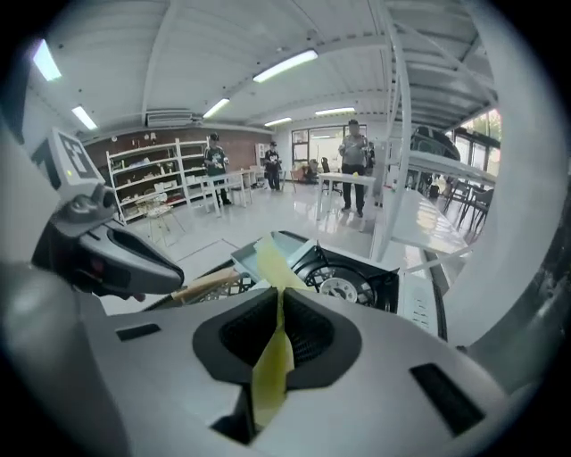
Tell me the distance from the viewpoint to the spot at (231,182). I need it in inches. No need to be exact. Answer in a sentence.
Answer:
The camera sees the spot at (231,182) at a depth of 112 inches.
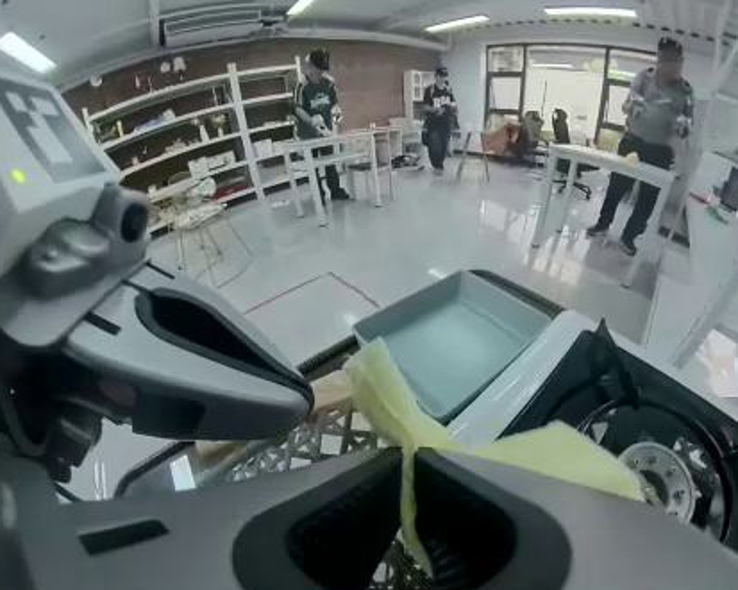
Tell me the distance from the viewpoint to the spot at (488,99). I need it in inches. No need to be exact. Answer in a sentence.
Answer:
The camera sees the spot at (488,99) at a depth of 162 inches.
